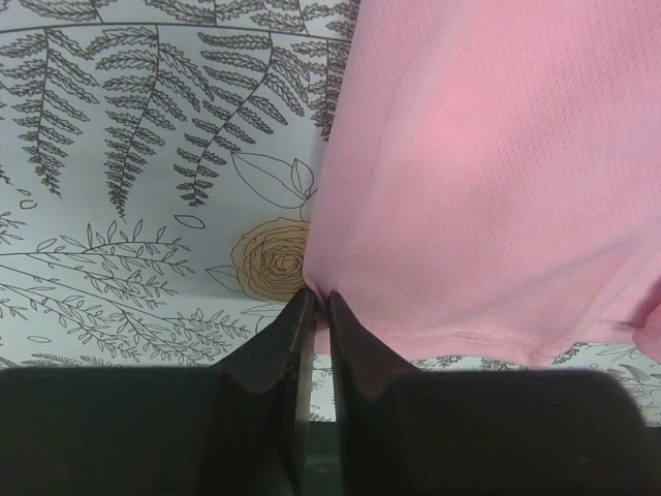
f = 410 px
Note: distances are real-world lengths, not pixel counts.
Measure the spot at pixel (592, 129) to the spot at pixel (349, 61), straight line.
6.9 cm
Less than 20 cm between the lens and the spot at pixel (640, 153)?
yes
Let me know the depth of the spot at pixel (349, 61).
9.5 cm
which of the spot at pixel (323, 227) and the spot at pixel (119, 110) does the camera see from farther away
the spot at pixel (323, 227)
